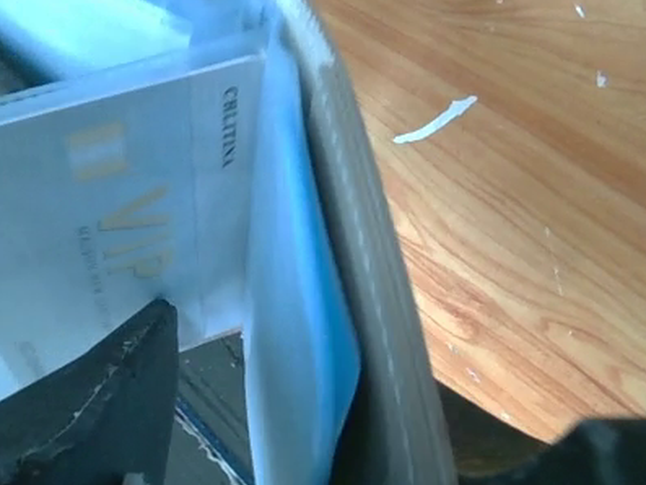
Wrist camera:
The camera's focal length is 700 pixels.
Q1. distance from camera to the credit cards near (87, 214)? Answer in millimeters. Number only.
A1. 112

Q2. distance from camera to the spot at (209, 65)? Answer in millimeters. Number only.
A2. 97

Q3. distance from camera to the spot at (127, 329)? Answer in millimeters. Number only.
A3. 122

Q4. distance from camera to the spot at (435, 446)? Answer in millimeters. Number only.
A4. 73

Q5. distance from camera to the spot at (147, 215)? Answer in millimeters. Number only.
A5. 117

